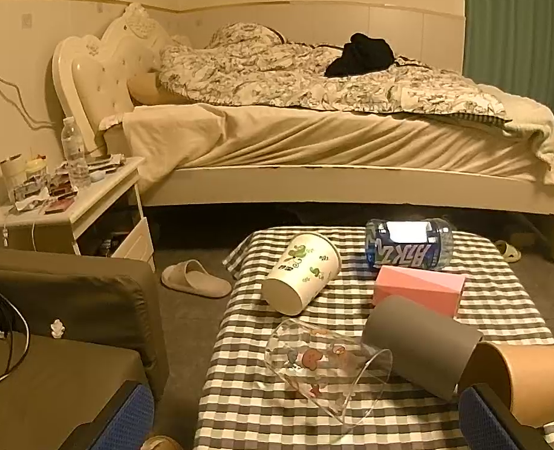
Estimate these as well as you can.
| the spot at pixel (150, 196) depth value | 140.1 centimeters |
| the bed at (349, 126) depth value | 126.7 centimeters |
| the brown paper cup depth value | 21.9 centimeters |
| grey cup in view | yep |
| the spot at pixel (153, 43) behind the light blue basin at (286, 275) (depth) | no light blue basin in this image |
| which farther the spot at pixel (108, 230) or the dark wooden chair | no dark wooden chair in this image |
